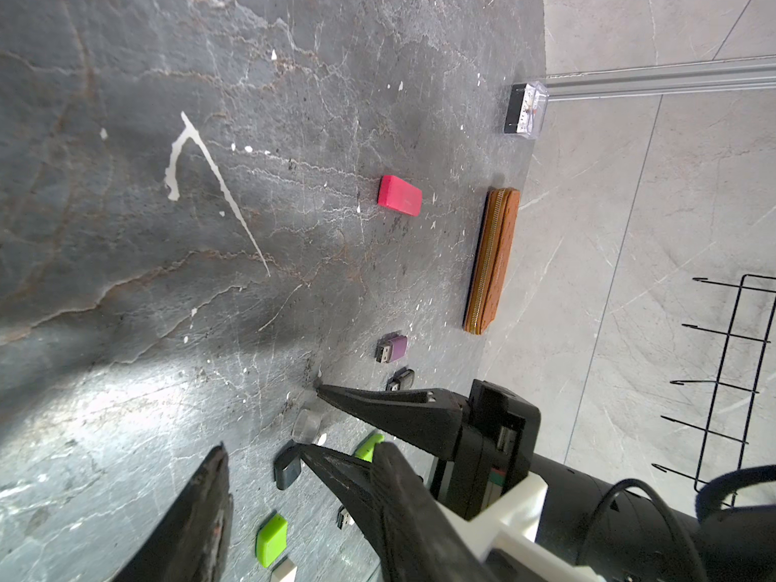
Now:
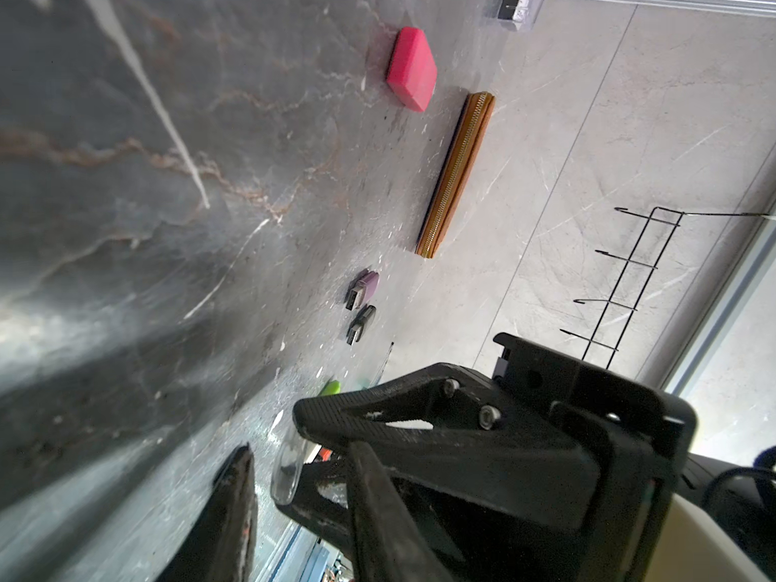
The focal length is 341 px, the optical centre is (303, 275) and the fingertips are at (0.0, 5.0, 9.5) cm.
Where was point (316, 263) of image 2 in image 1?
[340, 317]
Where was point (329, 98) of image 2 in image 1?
[334, 221]
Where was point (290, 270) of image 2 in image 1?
[320, 318]
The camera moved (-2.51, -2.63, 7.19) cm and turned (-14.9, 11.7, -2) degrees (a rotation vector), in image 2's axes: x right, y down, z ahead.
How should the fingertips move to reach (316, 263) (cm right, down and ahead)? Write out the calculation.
Match in image 1: (340, 317)
Lens distortion: small
Corrected for the turn = (340, 317) rotated by (14.9, -11.7, 2) degrees = (270, 228)
Disparity in x = 270 - 316 = -46 px
Pixels from centre = 270 - 303 = -33 px
Depth = (focal length · move right - pixels from centre · move ahead) / disparity = (341 · (-2.51) - (-33) · 7.19) / (-46) = (-855.91 - (-237.27)) / (-46) = -618.64 / (-46) = 13.4 cm
Right of the camera = (x - centre x) · depth / focal length = (316 - 303) · 13.4 / 341 = 0.5 cm
Down from the camera = (y - centre y) · depth / focal length = (263 - 275) · 13.4 / 341 = -0.5 cm
From the fingertips = (right, down, depth) - fingertips = (0.5, -0.5, 13.4) - (0.0, 5.0, 9.5) = (0.5, -5.5, 3.9) cm
Is that point where the fingertips would close? no
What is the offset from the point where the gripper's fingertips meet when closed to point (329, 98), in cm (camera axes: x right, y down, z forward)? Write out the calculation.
Match in image 1: (334, 221)
Lens distortion: small
Corrected for the turn = (334, 221) rotated by (14.9, -11.7, 2) degrees = (267, 123)
Disparity in x = 267 - 329 = -62 px
Pixels from centre = 267 - 303 = -36 px
Depth = (focal length · move right - pixels from centre · move ahead) / disparity = (341 · (-2.51) - (-36) · 7.19) / (-62) = (-855.91 - (-258.84)) / (-62) = -597.07 / (-62) = 9.6 cm
Right of the camera ≈ 0.8 cm
Down from the camera ≈ -4.7 cm
From the fingertips = (right, down, depth) - fingertips = (0.8, -4.7, 9.6) - (0.0, 5.0, 9.5) = (0.8, -9.7, 0.1) cm
Is that point where the fingertips would close? no
